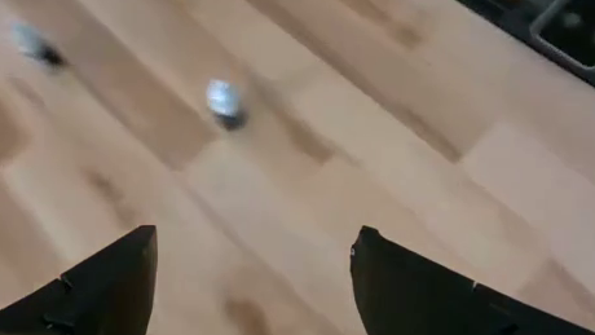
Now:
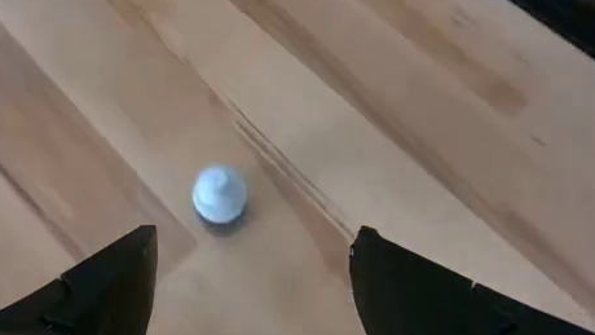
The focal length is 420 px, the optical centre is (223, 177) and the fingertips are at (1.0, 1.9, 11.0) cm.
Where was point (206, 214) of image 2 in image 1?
[219, 108]
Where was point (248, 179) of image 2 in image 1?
[247, 97]
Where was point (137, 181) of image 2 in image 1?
[185, 105]
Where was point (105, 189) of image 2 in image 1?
[166, 111]
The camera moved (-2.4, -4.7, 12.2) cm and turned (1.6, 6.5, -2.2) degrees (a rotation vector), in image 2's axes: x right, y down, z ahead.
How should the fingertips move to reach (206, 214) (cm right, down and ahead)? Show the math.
Same point in image 1: (219, 108)
Lens distortion: small
Corrected for the turn = (219, 108) rotated by (-1.6, -6.5, 2.2) degrees = (174, 119)
Parallax in y = 119 - 214 = -95 px
Pixels from centre = 119 - 177 = -58 px
Depth = (focal length * move down - pixels from centre * move ahead) / parallax = (420 * (-4.7) - (-58) * 12.2) / (-95) = (-1974 - (-707.6)) / (-95) = -1266.4 / (-95) = 13.3 cm
Right of the camera = (x - centre x) * depth / focal length = (206 - 223) * 13.3 / 420 = -0.5 cm
Down from the camera = (y - centre y) * depth / focal length = (214 - 177) * 13.3 / 420 = 1.2 cm
Offset = (right, down, depth) - fingertips = (-0.5, 1.2, 13.3) - (1.0, 1.9, 11.0) = (-1.5, -0.7, 2.3) cm
If I closed now, would that point be between the fingertips? no
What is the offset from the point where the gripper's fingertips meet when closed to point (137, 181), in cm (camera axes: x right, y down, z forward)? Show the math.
Same point in image 1: (185, 105)
Lens distortion: small
Corrected for the turn = (185, 105) rotated by (-1.6, -6.5, 2.2) degrees = (139, 114)
Parallax in y = 114 - 181 = -67 px
Pixels from centre = 114 - 177 = -63 px
Depth = (focal length * move down - pixels from centre * move ahead) / parallax = (420 * (-4.7) - (-63) * 12.2) / (-67) = (-1974 - (-768.6)) / (-67) = -1205.4 / (-67) = 18.0 cm
Right of the camera = (x - centre x) * depth / focal length = (137 - 223) * 18.0 / 420 = -3.7 cm
Down from the camera = (y - centre y) * depth / focal length = (181 - 177) * 18.0 / 420 = 0.2 cm
Offset = (right, down, depth) - fingertips = (-3.7, 0.2, 18.0) - (1.0, 1.9, 11.0) = (-4.7, -1.7, 7.0) cm
If I closed now, would that point be between the fingertips? no
